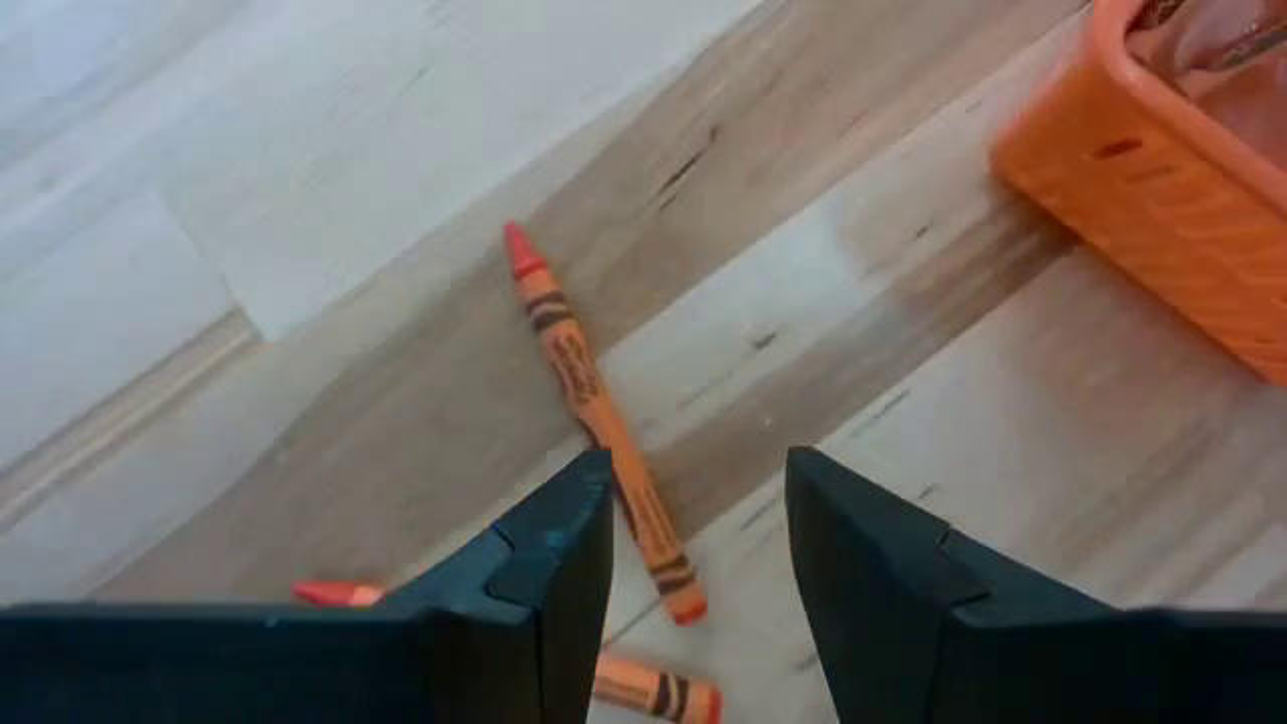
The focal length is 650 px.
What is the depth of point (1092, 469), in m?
0.146
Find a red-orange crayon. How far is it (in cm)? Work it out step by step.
Location: (552, 314)
Opposite edges: (507, 224), (695, 620)
Size in pixels = sqrt((695 - 507)**2 + (620 - 224)**2) = 438 px
Actual size ~ 9.4 cm
Distance = focal length * actual size / size in pixels = 650 * 9.4 / 438 = 13.9 cm
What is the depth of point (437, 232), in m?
0.141
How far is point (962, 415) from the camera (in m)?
0.145
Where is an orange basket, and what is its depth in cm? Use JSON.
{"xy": [1137, 169], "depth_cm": 11.1}
